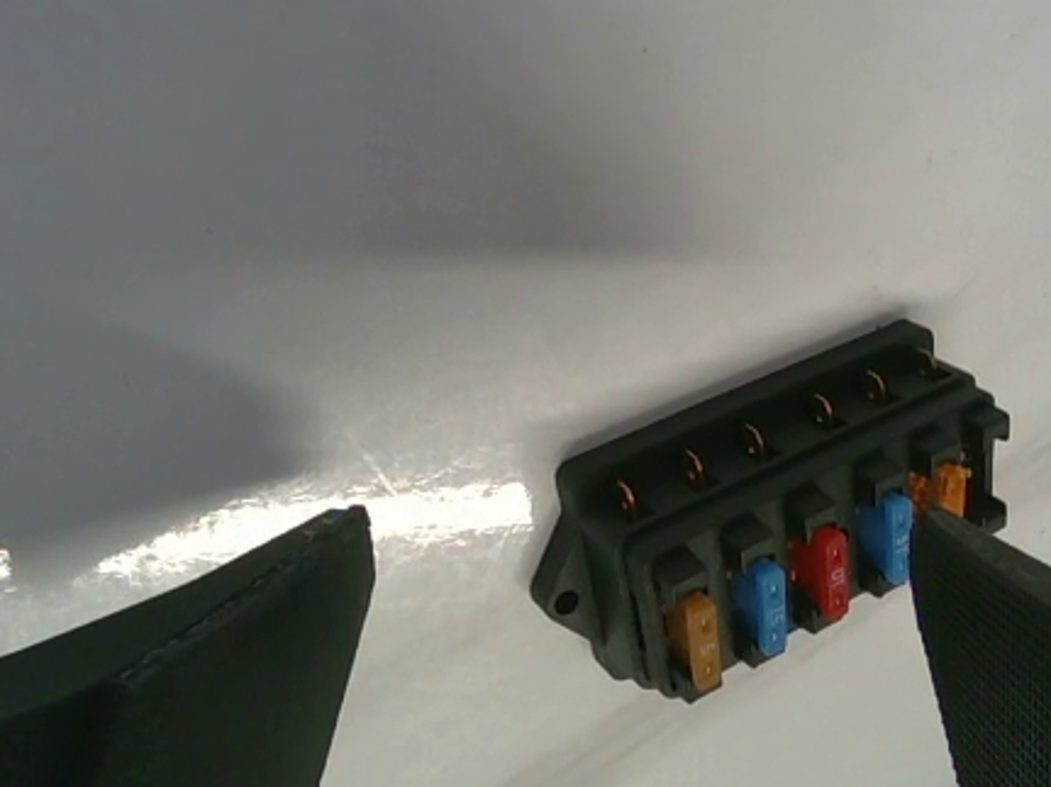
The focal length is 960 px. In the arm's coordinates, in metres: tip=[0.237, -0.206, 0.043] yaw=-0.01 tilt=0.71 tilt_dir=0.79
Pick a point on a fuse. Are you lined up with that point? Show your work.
Fuse: at (762, 583)
Spot straight below the gripper: (501, 431)
Offset right in the picture ≈ 0.033 m
Offset up in the picture ≈ -0.024 m
Picture right, in the arm's axes = (cos(yaw), sin(yaw)) = (cos(-0.01), sin(-0.01)) = (1.000, -0.010)
Picture up, in the arm's axes = (-sin(yaw), cos(yaw)) = (0.010, 1.000)
Move = offset right × picture right + offset up × picture up = 0.033 × (1.000, -0.010) + (-0.024) × (0.010, 1.000) = (0.033, -0.024) m
Goal = tip + move = (0.237, -0.206) + (0.033, -0.024) = (0.270, -0.230) m
Length of the move = √(0.033² + (-0.024)²) = 0.041 m
Lined up (within 0.02 m)? 0.041 ≥ 0.02, so no
